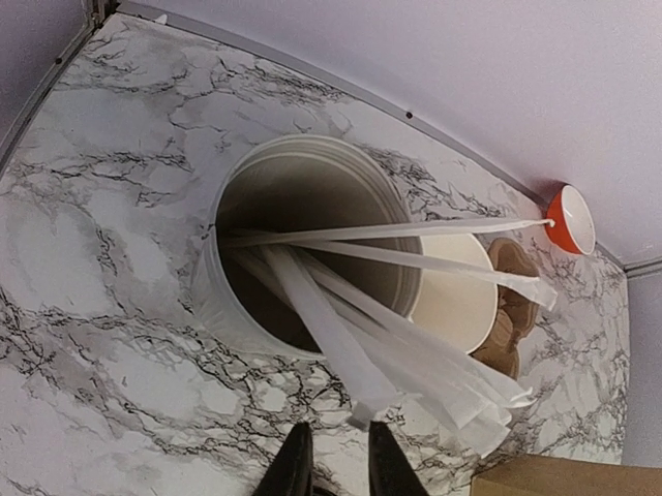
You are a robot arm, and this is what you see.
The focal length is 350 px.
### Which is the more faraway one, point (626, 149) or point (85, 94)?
Point (626, 149).

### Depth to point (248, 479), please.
24.2 cm.

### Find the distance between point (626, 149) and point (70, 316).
69.0 cm.

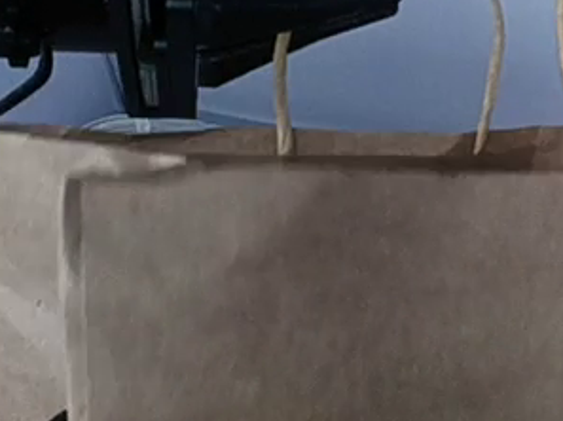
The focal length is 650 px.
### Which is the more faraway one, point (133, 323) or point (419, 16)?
Point (419, 16).

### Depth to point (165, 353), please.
8.7 cm.

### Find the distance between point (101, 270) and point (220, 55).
15.0 cm.

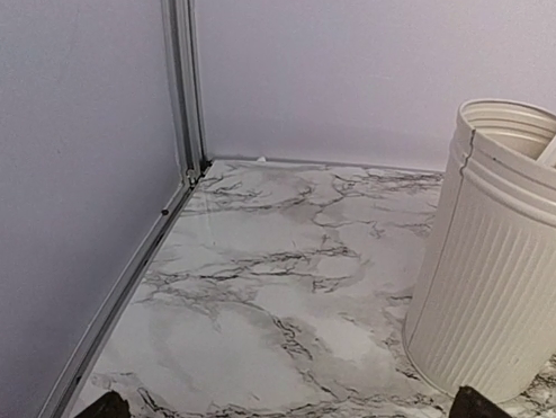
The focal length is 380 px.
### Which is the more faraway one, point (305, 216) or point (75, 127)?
Point (305, 216).

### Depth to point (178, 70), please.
43.9 cm.

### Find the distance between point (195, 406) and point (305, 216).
21.0 cm.

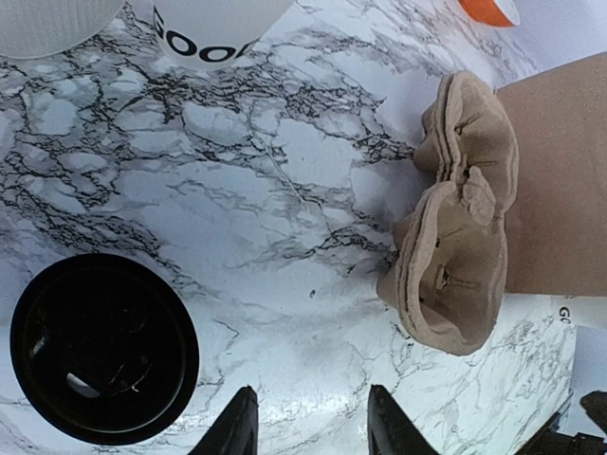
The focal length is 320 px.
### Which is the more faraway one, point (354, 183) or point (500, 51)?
Point (500, 51).

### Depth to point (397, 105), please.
24.3 cm.

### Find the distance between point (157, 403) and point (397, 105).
26.3 cm.

